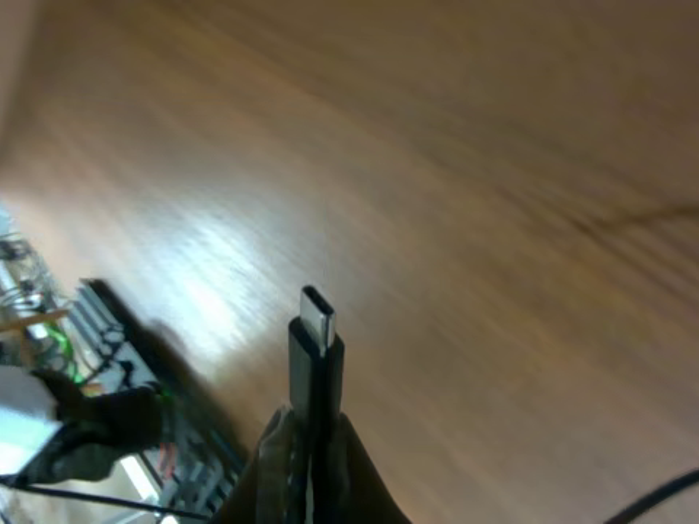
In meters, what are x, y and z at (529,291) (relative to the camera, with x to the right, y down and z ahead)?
(0.119, 0.020, 0.324)

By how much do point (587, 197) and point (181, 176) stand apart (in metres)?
0.380

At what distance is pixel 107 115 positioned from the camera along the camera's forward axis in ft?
1.831

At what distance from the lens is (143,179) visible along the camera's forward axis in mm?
523

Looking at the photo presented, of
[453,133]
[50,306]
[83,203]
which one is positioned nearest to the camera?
[453,133]

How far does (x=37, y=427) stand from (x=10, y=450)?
21 mm

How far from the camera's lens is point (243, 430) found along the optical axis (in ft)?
1.451

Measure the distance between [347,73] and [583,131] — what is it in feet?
0.620

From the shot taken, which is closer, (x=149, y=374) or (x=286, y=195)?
(x=286, y=195)

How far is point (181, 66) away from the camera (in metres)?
0.495

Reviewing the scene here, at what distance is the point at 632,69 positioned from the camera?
0.297 m

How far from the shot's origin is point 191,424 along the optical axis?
447 mm

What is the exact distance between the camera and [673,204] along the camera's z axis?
286 mm

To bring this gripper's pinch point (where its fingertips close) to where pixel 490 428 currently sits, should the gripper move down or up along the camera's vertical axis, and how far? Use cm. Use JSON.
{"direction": "down", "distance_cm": 8.1}

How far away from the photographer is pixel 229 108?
0.460m

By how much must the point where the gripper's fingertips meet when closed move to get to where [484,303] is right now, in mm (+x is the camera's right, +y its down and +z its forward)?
(100, -6, 243)

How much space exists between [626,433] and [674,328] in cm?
6.9

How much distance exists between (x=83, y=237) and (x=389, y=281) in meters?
0.424

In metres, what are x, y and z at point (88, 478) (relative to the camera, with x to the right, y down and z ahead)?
(-0.216, 0.178, 0.373)

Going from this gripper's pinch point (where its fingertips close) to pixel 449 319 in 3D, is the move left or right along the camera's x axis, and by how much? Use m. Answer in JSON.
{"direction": "right", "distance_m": 0.078}

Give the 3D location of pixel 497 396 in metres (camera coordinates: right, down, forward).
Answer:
(0.101, 0.093, 0.332)

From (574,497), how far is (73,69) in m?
0.712

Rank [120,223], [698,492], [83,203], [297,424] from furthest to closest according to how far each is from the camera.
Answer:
[83,203]
[120,223]
[698,492]
[297,424]

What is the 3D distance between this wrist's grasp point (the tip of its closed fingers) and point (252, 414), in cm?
36.9

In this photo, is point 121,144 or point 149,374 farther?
point 121,144

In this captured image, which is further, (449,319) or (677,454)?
(449,319)

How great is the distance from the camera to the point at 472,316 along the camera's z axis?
34.2 cm
